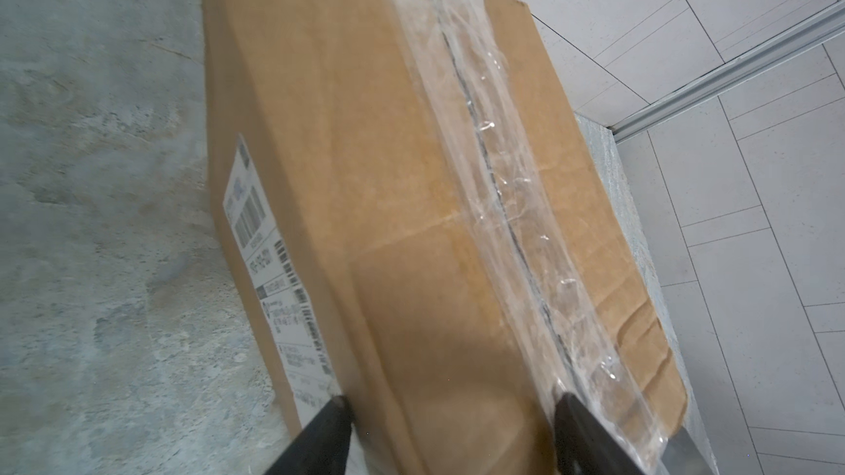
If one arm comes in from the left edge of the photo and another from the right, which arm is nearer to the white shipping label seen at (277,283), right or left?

left

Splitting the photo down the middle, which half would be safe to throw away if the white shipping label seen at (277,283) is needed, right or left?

right

